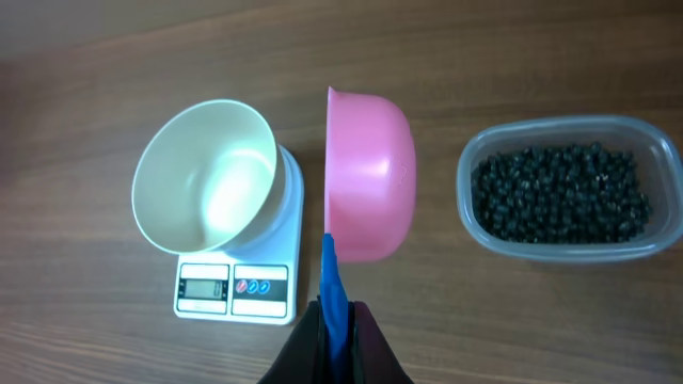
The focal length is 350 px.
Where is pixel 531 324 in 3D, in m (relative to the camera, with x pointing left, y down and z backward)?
(-0.178, 0.123, -0.315)

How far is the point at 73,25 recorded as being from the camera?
67.4cm

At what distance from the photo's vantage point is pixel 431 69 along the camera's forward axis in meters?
0.430

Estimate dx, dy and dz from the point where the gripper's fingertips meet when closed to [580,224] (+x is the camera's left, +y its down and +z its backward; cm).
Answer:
(-20.2, -0.7, -19.0)

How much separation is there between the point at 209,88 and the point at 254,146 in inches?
7.55

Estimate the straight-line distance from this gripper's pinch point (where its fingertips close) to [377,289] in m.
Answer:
0.280

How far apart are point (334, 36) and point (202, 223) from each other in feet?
1.025

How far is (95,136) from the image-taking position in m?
0.566

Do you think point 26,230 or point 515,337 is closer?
point 515,337

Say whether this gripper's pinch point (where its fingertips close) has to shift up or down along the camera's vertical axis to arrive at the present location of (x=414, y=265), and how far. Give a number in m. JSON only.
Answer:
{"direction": "down", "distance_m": 0.042}

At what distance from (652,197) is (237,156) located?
403 mm

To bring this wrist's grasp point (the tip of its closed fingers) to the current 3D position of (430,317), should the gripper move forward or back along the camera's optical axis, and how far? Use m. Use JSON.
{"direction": "forward", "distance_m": 0.246}

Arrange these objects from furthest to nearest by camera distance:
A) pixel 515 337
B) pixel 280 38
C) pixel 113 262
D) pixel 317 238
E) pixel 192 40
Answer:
pixel 192 40 → pixel 280 38 → pixel 113 262 → pixel 317 238 → pixel 515 337

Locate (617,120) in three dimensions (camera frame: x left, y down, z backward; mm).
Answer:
(-231, -59, -283)

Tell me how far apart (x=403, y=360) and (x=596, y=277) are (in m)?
0.193

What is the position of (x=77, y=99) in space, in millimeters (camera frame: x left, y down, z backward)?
(465, -164, -611)

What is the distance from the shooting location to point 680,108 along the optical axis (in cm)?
33.9

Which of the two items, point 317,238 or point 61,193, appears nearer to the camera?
point 317,238

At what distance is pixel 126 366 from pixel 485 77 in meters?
0.553

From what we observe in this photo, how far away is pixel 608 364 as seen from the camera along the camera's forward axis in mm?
291

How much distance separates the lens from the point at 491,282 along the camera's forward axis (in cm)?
33.6

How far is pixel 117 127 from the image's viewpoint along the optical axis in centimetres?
55.7

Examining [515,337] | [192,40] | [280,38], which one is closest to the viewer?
[515,337]

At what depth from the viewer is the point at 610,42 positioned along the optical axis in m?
0.379

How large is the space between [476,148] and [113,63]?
0.637 meters

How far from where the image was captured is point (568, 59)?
386 millimetres

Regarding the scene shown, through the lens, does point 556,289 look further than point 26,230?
No
